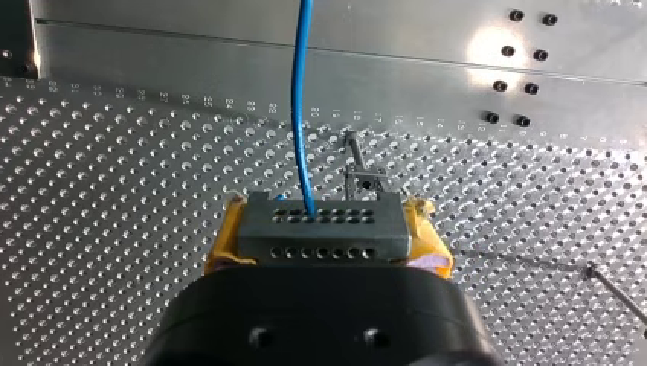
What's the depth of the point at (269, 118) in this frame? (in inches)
18.0
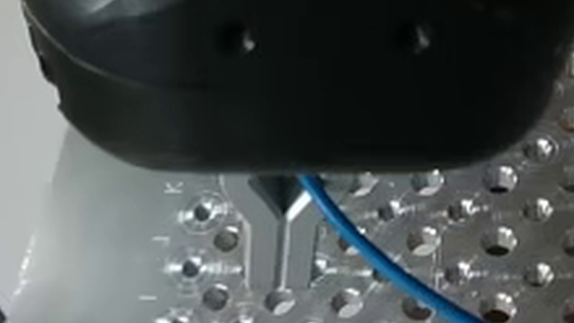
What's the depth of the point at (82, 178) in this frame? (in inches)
10.8
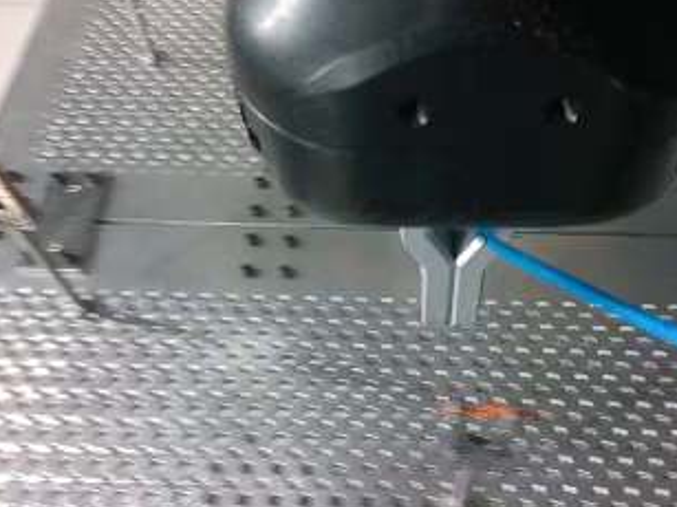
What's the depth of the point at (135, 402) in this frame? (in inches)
19.0
